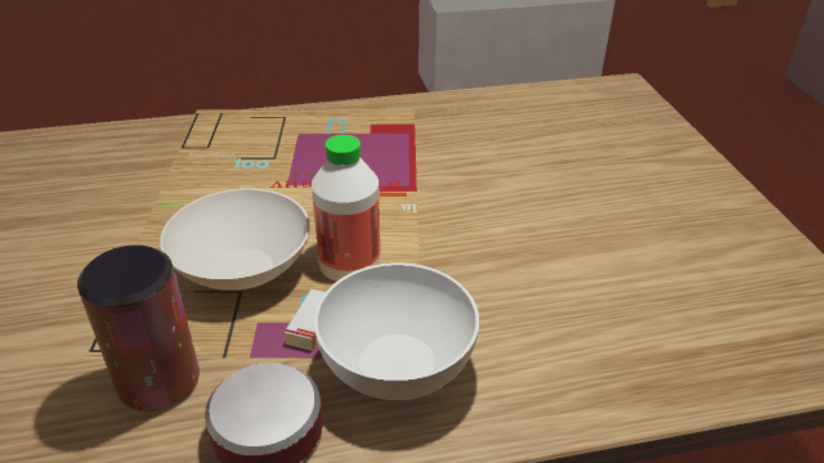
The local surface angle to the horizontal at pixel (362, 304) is 59 deg.
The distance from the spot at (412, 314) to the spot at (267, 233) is 188 millimeters.
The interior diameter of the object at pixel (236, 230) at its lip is 132 millimeters.
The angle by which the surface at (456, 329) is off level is 55 deg.
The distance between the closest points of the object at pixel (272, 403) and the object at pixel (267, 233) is 88 millimeters.
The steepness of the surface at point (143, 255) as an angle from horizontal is 0 deg.
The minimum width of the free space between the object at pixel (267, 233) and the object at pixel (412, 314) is 63 millimeters.
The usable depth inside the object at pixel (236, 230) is 46 millimeters.
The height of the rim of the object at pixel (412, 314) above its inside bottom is 53 millimeters.
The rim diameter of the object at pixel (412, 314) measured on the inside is 125 millimeters.
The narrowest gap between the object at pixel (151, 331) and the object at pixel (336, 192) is 148 millimeters.
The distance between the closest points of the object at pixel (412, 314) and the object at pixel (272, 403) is 16 millimeters.
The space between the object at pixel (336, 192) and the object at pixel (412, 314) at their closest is 49 millimeters.
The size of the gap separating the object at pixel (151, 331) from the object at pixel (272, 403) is 33 millimeters.
